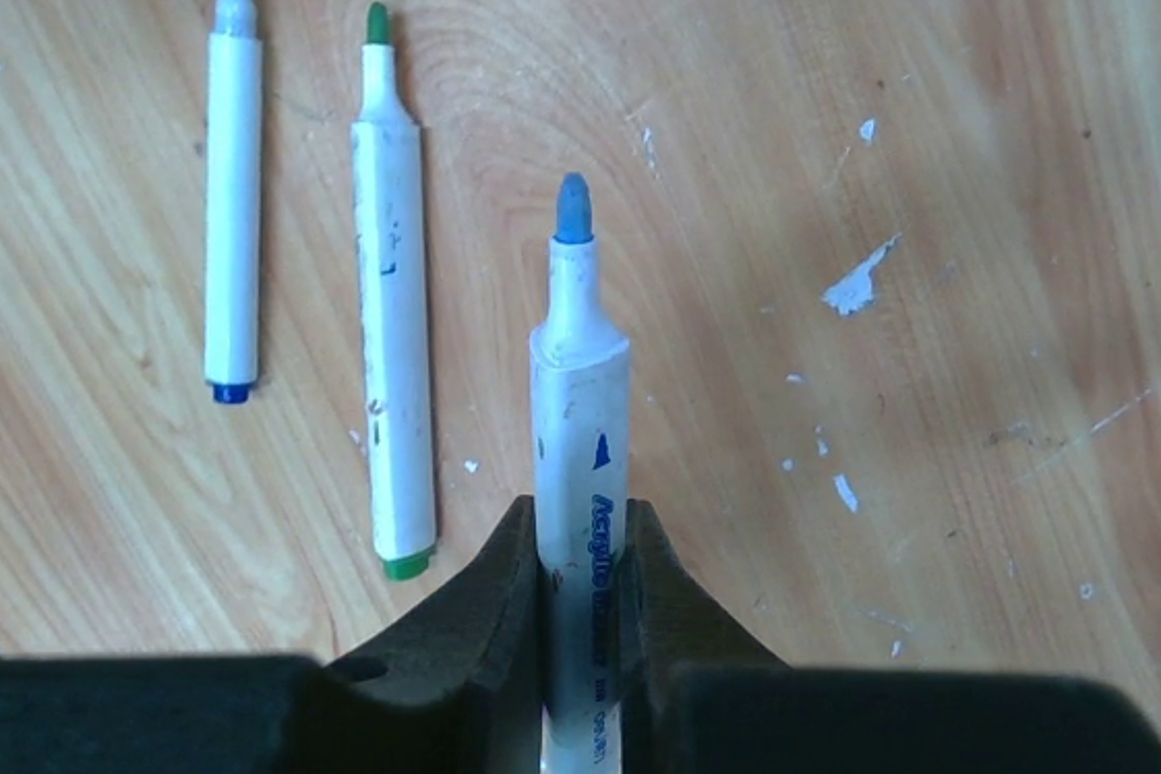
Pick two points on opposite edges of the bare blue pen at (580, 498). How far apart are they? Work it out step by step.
Physical span ≈ 1.2 cm
Endpoints: (534, 498), (626, 498)
Span in pixels = 626 − 534 = 92 px
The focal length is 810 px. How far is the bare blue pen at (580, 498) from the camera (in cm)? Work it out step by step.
Distance from the camera = focal length × physical span ÷ span in pixels = 810 × 1.2 ÷ 92 = 10.6 cm
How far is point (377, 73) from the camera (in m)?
0.144
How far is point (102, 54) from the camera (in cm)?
15.6
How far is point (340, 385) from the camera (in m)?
0.171
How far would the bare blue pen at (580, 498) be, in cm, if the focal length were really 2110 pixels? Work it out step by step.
Distance from the camera = focal length × physical span ÷ span in pixels = 2110 × 1.2 ÷ 92 = 27.5 cm
